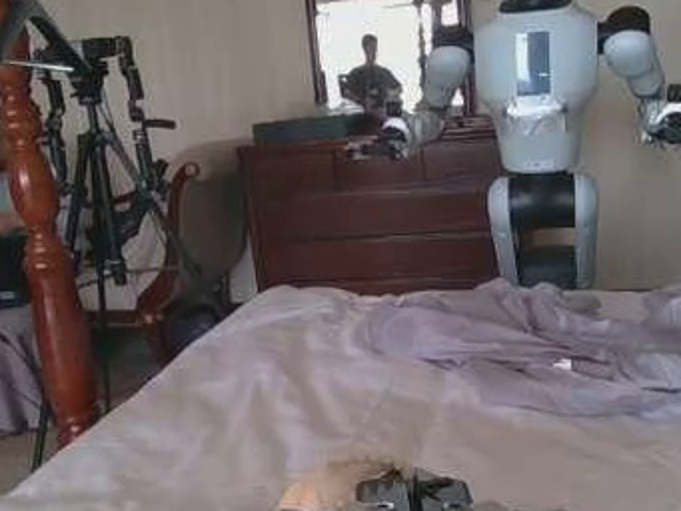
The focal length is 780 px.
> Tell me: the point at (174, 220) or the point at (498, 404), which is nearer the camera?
The point at (498, 404)
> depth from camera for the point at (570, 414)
Roughly 101 centimetres
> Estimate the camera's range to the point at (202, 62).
Roughly 371 centimetres
